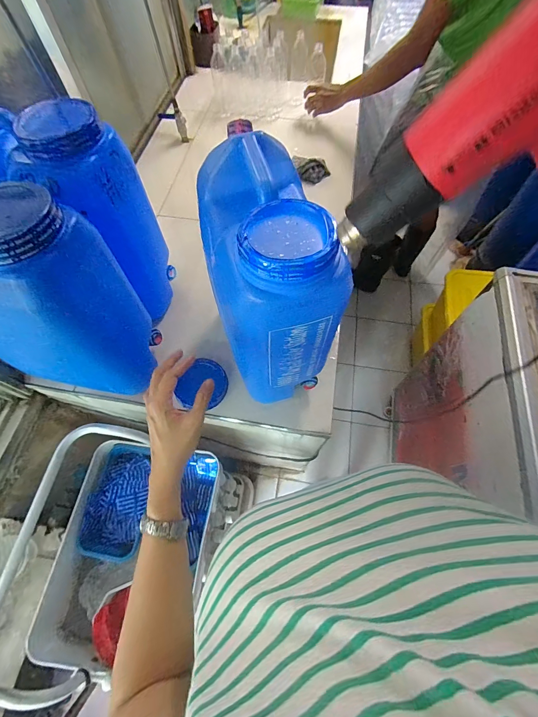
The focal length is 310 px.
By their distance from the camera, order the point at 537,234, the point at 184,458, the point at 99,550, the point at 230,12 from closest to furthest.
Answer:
the point at 184,458 < the point at 99,550 < the point at 537,234 < the point at 230,12

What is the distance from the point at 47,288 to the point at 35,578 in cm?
64.5

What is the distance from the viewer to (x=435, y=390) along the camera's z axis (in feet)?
3.468

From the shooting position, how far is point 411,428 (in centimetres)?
120.3

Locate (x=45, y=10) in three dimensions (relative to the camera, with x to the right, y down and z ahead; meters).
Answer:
(-0.524, -0.815, 0.718)

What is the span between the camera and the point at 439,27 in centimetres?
84.3

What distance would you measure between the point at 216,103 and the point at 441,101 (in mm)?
1380

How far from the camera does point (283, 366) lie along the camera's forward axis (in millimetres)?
508

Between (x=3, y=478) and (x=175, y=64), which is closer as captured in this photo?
(x=3, y=478)

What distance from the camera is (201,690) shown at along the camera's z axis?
0.646 feet

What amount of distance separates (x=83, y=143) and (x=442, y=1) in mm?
1011

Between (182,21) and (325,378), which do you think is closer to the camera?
(325,378)

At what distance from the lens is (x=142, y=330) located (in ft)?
2.054

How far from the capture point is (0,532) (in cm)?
69.3

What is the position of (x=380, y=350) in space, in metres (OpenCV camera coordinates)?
(0.702, -0.051, 1.930)

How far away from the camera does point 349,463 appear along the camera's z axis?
147.8 cm

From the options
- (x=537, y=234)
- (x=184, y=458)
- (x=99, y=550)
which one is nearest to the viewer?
(x=184, y=458)

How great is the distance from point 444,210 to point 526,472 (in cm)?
199.3

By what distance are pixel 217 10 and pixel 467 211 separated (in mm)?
1845

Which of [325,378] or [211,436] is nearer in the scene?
[325,378]

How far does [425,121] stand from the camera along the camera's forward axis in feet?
0.760

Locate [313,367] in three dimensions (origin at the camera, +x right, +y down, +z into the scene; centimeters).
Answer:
(8.1, 1.6, 55.8)

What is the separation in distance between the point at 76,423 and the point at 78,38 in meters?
1.057
